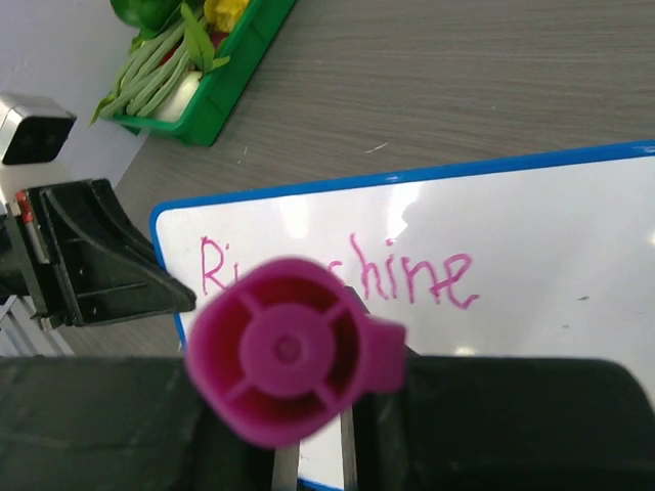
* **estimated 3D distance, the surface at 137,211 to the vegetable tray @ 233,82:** 23 cm.
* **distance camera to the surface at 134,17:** 52 cm.
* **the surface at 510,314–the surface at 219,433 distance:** 17 cm.
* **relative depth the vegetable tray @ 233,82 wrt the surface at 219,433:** 50 cm.
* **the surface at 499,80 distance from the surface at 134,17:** 47 cm.
